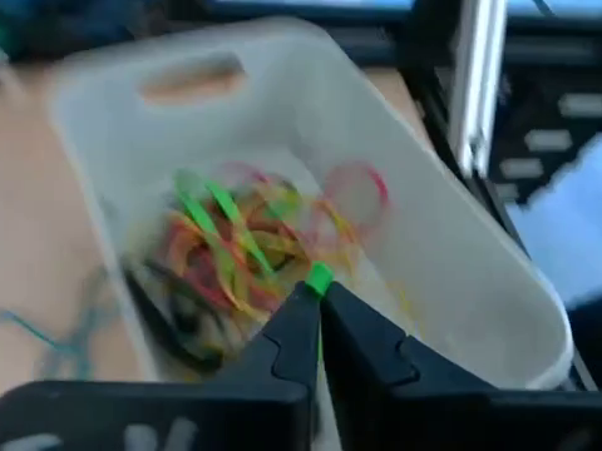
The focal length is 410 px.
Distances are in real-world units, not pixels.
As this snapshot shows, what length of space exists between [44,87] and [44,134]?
47mm

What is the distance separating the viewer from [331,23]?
13.16 inches

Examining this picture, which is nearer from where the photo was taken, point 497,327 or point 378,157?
point 497,327

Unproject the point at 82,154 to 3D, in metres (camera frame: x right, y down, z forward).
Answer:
(-0.103, -0.033, 0.183)

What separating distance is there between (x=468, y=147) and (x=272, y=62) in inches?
5.86

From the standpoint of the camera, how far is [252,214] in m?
0.204

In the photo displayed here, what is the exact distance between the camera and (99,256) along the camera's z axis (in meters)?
0.209

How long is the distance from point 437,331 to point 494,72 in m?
0.178

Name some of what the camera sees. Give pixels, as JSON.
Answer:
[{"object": "green band", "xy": [317, 278]}]

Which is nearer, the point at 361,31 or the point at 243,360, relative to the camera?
the point at 243,360

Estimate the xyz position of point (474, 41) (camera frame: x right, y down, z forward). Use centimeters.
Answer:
(11.0, -11.7, 26.8)

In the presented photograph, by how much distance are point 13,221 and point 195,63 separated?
5.20 inches

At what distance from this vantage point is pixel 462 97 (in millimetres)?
282

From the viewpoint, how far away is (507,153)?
0.424 meters

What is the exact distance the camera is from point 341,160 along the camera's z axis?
225 millimetres

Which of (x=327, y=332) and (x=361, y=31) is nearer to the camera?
(x=327, y=332)

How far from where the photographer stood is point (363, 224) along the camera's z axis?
22.9 cm

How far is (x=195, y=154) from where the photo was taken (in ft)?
0.799
